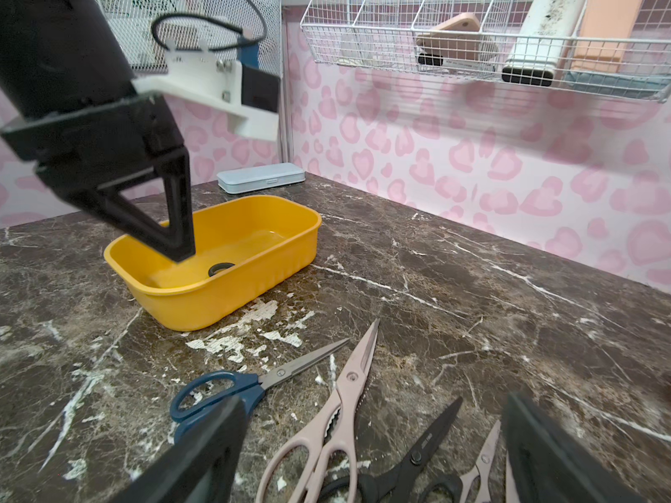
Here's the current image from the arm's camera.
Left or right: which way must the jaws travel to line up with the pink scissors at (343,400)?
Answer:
left
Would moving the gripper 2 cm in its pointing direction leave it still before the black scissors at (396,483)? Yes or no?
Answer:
Yes.
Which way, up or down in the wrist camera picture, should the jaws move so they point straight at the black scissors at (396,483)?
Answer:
down
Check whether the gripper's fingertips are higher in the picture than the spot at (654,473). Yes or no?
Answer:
Yes.
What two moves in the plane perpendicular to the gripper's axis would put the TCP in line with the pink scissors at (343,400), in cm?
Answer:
left by 2.5 and down by 13.7
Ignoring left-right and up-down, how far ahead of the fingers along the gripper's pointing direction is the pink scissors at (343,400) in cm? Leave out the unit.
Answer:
10.8
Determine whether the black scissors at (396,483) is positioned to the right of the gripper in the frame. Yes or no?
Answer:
Yes.
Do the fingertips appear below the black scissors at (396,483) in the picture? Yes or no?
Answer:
No.
